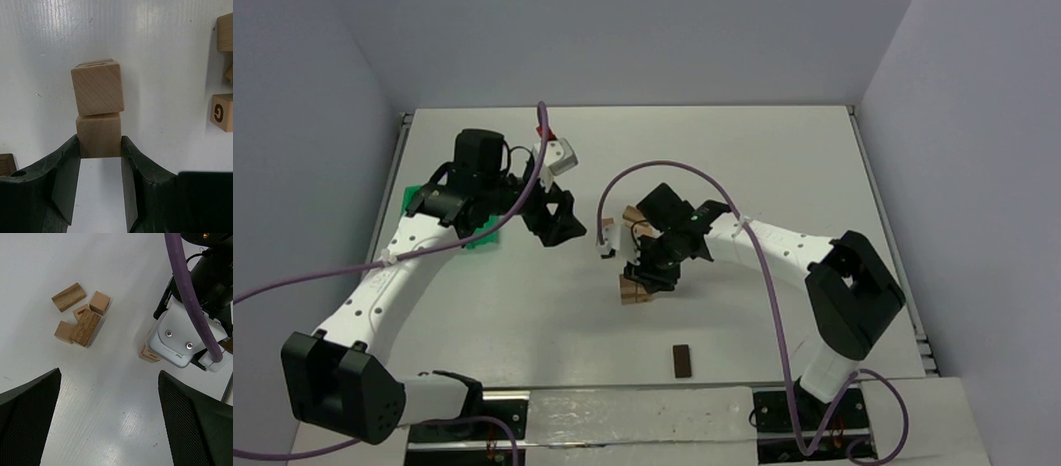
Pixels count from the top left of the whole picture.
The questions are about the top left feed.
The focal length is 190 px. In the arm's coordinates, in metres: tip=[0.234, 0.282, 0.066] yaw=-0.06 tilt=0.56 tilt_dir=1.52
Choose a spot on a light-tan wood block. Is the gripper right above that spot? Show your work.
Light-tan wood block: at (99, 135)
Spot straight below the gripper: (100, 139)
Error right in the image: about -0.001 m
Error up in the image: about 0.011 m
Image right, in the arm's axes = (cos(yaw), sin(yaw)) = (cos(-0.06), sin(-0.06)) = (0.998, -0.060)
Image up, in the arm's axes = (-sin(yaw), cos(yaw)) = (0.060, 0.998)
Move = error right * image right + error up * image up = -0.001 * (0.998, -0.060) + 0.011 * (0.060, 0.998) = (0.000, 0.011) m
New position = tip + move = (0.234, 0.282) + (0.000, 0.011) = (0.234, 0.293) m
Distance to move = sqrt(0.000^2 + 0.011^2) = 0.011 m
Lined up (within 0.02 m)? 0.011 < 0.02, so yes
